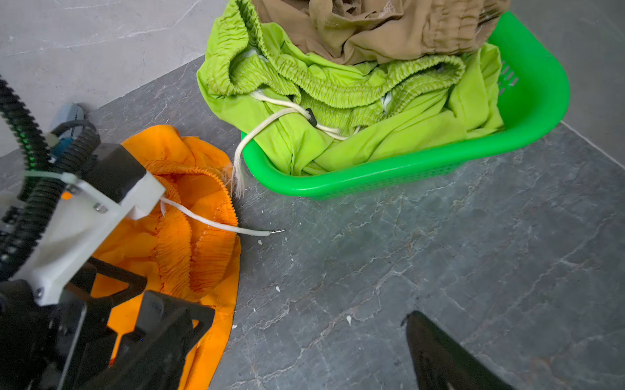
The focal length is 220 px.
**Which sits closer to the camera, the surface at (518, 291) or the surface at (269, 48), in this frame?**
the surface at (518, 291)

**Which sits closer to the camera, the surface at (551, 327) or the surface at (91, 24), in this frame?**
the surface at (551, 327)

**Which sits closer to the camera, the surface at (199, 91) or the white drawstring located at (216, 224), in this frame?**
the white drawstring located at (216, 224)

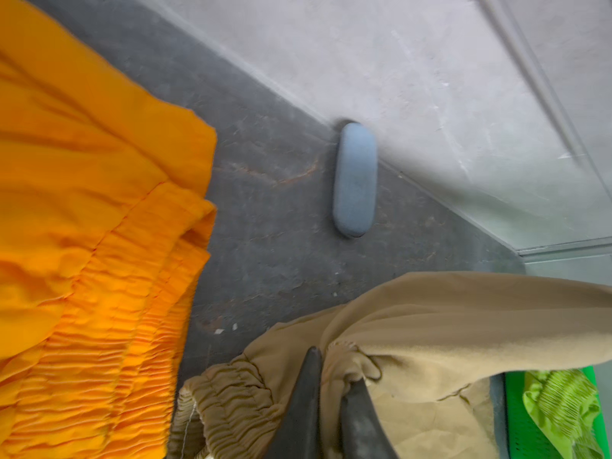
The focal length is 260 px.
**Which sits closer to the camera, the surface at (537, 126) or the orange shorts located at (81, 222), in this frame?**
the orange shorts located at (81, 222)

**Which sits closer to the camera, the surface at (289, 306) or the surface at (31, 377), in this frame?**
the surface at (31, 377)

